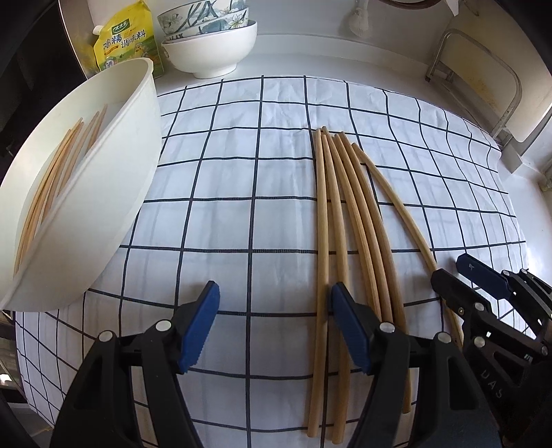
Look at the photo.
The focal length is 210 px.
the point at (446, 286) further than 2 inches from cam Answer: Yes.
How far from the camera would you say the point at (279, 243) is, in inches? Reply in plain English. Answer: Close to 5.3 inches.
Work out how far the point at (445, 295) is from the point at (294, 270). Use inches. Reply in plain English. Answer: That's roughly 4.3 inches.
The point at (210, 369) is how far from the camera, in inches? Reply in plain English. Answer: About 4.0 inches from the camera.
hey which is further back, the point at (445, 295) or the point at (316, 179)
Reply in plain English. Answer: Farther: the point at (316, 179)
